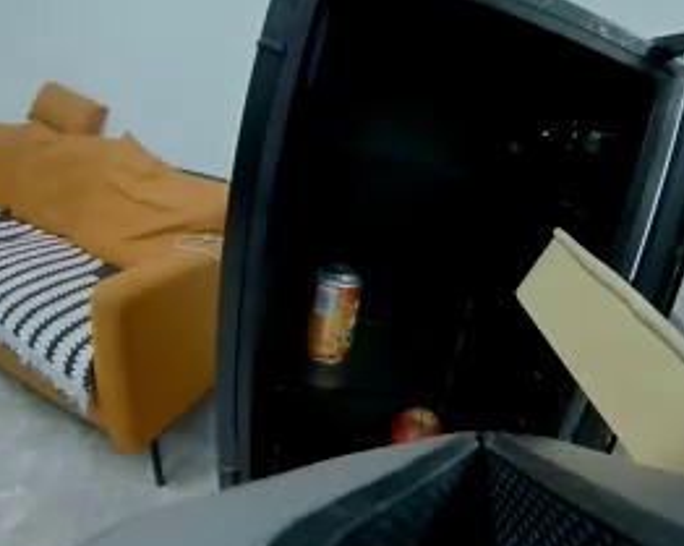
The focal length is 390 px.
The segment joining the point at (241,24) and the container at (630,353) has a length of 137.4 centimetres.
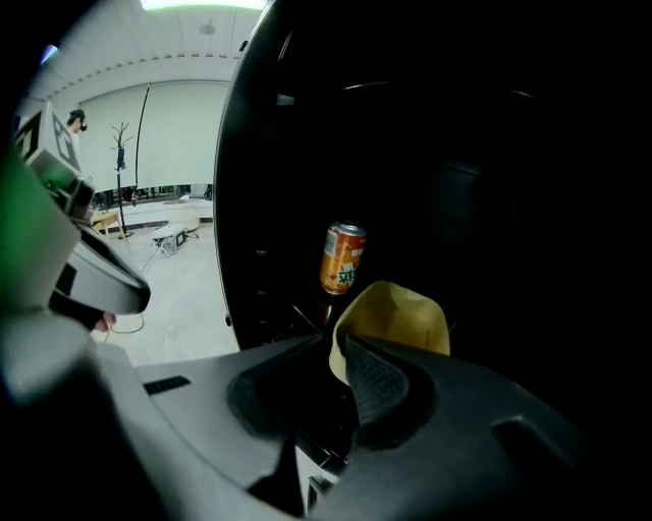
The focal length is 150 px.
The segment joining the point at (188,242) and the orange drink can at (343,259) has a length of 206.9 centimetres.
